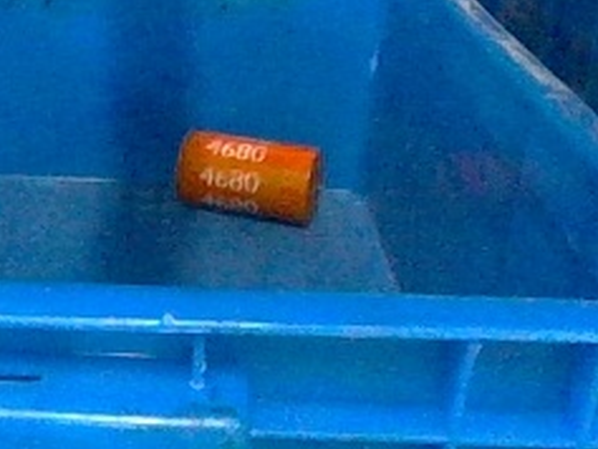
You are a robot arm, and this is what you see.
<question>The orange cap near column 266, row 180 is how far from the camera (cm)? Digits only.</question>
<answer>57.3</answer>
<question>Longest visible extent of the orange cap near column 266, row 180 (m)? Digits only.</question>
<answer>0.081</answer>
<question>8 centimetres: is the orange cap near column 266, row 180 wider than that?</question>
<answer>No</answer>
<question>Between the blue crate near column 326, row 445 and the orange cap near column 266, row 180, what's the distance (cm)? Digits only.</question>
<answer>36.0</answer>
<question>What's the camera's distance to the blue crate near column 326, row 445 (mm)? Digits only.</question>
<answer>216</answer>
